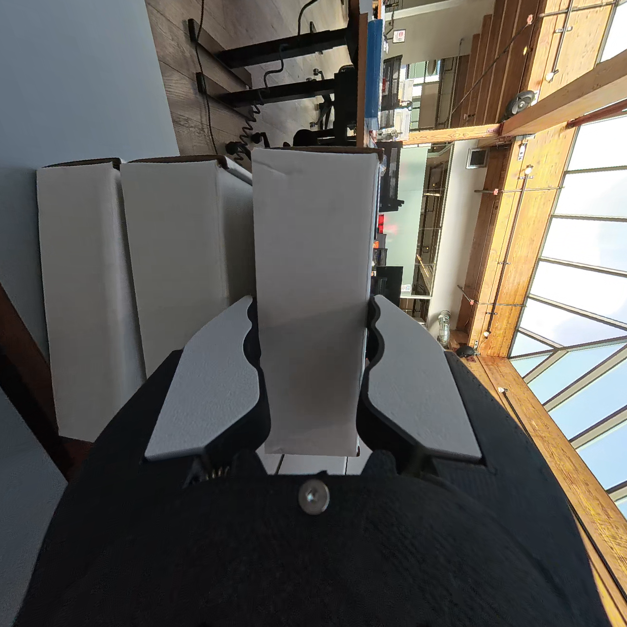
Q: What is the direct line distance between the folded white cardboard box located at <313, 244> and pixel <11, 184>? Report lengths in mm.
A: 157
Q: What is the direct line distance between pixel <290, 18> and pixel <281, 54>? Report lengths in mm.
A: 1662
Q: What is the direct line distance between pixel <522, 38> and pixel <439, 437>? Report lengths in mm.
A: 7570
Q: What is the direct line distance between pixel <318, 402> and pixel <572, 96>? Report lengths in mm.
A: 4774
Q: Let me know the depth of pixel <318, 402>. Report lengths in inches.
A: 5.4
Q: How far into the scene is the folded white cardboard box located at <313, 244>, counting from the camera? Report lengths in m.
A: 0.115
